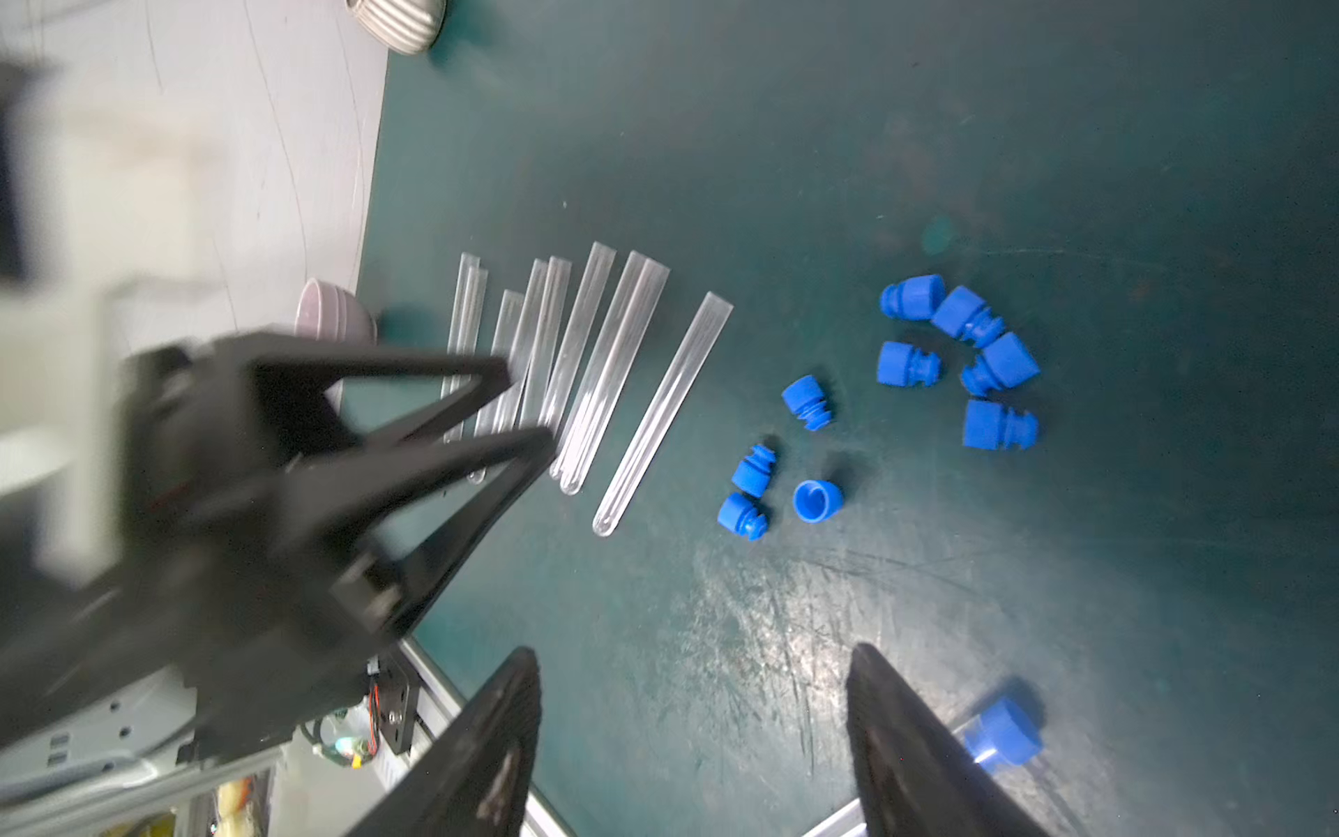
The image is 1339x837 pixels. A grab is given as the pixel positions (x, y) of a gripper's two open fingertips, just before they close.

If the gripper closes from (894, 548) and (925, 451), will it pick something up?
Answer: No

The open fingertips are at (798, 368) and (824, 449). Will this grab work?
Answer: Yes

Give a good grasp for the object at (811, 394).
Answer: [[780, 428], [847, 384]]

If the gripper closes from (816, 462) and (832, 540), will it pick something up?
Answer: Yes

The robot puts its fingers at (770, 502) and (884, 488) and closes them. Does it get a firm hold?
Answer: Yes

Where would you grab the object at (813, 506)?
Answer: [[818, 454], [831, 548]]

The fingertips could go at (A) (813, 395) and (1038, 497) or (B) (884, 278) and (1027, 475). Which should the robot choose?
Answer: B

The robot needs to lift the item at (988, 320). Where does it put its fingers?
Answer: [[908, 262], [1058, 458]]

